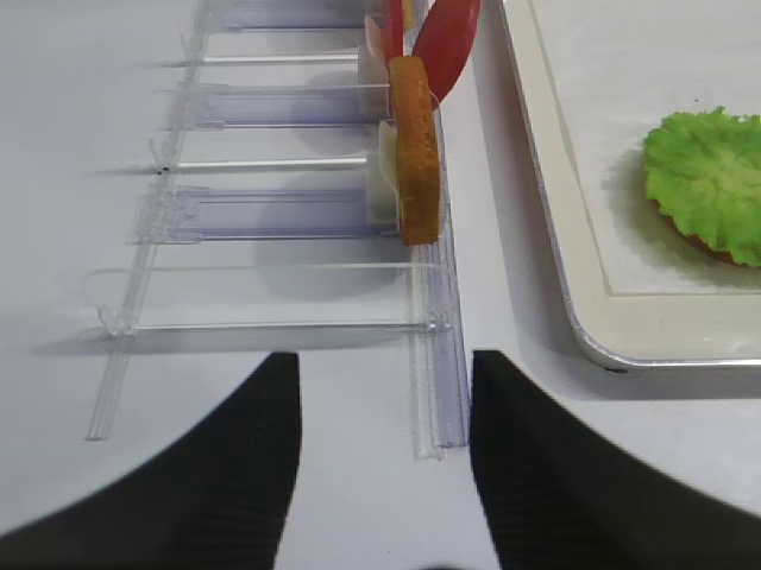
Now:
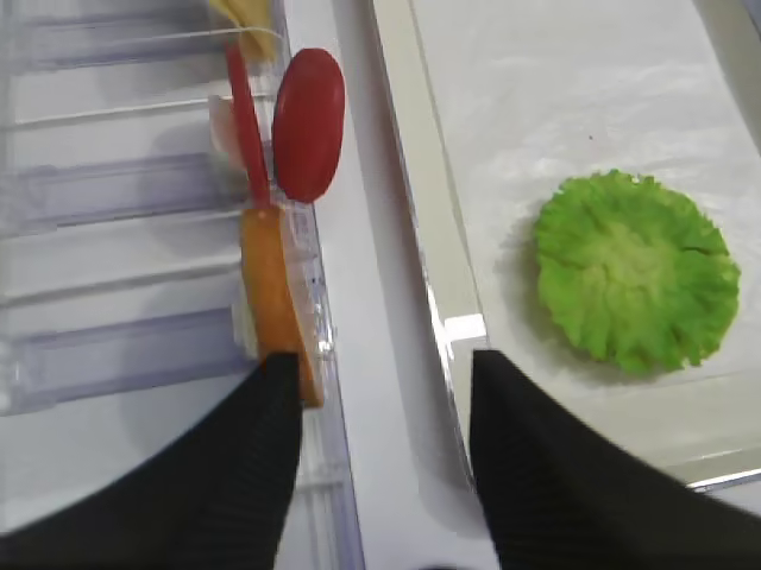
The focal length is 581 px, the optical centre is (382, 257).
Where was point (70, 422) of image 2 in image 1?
[212, 258]
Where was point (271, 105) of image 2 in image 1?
hidden
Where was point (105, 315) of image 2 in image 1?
[253, 187]
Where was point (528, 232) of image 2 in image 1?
[636, 160]
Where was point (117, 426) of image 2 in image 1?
[250, 266]
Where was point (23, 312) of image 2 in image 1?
[187, 178]
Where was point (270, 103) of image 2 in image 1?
hidden
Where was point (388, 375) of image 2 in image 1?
[496, 257]
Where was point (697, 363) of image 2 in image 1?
out of view
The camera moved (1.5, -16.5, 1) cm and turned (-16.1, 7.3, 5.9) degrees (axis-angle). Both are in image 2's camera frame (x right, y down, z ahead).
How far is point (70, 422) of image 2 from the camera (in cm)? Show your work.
Match in image 1: (212, 258)
Lens distortion: small
Corrected for the turn = (212, 258) rotated by (16.1, -7.3, -5.9) degrees = (112, 110)
Disparity in y = 110 - 422 = -312 px
Pixels from centre = 110 - 257 = -147 px
Depth = (focal length * move down - pixels from centre * move ahead) / disparity = (581 * (-16.5) - (-147) * 1) / (-312) = (-9586.5 - (-147)) / (-312) = -9439.5 / (-312) = 30.3 cm
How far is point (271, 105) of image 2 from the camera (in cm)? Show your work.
Match in image 1: hidden, so can't triangulate
Depth: about 37.0 cm
